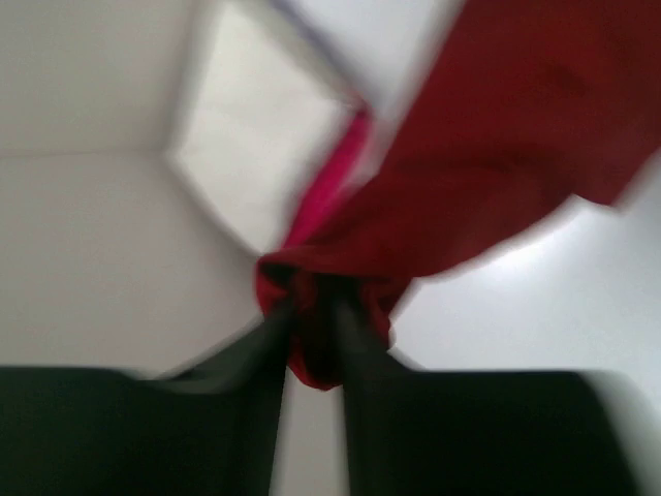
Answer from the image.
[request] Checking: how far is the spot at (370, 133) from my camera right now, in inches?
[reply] 17.7 inches
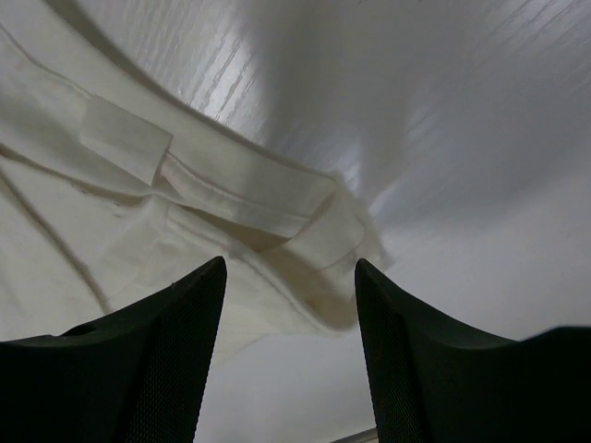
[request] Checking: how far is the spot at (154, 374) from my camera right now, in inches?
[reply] 3.1 inches
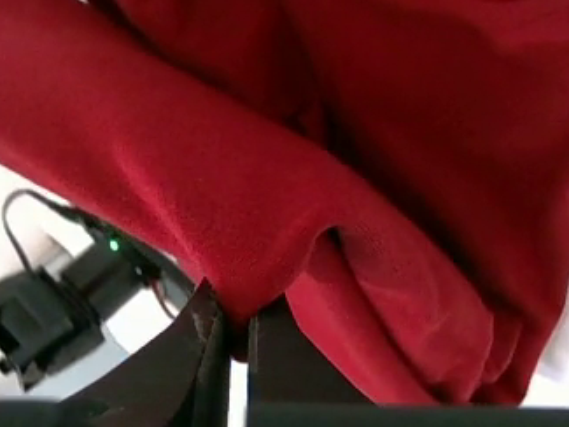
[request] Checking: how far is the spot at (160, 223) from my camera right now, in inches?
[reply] 5.9 inches
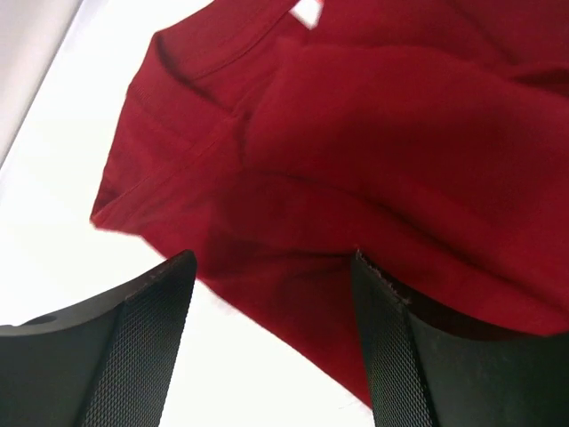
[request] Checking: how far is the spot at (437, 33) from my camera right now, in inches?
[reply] 5.3 inches
